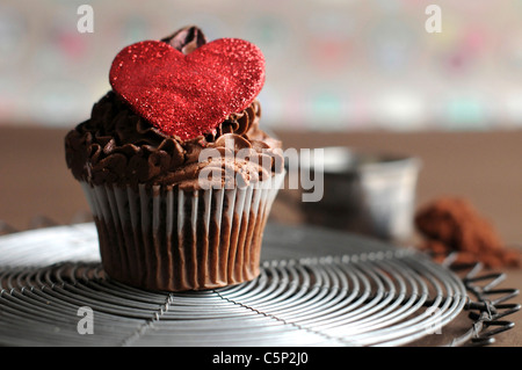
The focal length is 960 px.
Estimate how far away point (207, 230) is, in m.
0.33
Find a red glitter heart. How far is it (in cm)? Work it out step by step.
Position in the image: (188, 82)
Edge pixels: (113, 87), (263, 79)
Span in pixels = √((263 − 113)² + (87 − 79)²) = 150 px
Actual span ≈ 5.3 cm
Depth = focal length × actual span / span in pixels = 960 × 5.3 / 150 = 33.9 cm
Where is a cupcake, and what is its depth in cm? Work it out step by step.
Position in the image: (179, 164)
Edge pixels: (174, 289), (188, 27)
Span in pixels = √((188 − 174)² + (289 − 27)²) = 262 px
Actual span ≈ 9.1 cm
Depth = focal length × actual span / span in pixels = 960 × 9.1 / 262 = 33.3 cm
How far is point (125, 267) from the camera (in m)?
0.34
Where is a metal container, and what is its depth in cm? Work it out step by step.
Position in the image: (364, 193)
Edge pixels: (301, 169), (414, 202)
Span in pixels = √((414 − 301)² + (202 − 169)²) = 118 px
Actual span ≈ 5.6 cm
Depth = focal length × actual span / span in pixels = 960 × 5.6 / 118 = 45.6 cm
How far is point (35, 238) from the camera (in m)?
0.39
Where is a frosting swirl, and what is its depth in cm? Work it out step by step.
Position in the image: (162, 152)
Edge pixels: (65, 145), (278, 152)
Span in pixels = √((278 − 65)² + (152 − 145)²) = 213 px
Actual span ≈ 7.2 cm
Depth = focal length × actual span / span in pixels = 960 × 7.2 / 213 = 32.5 cm
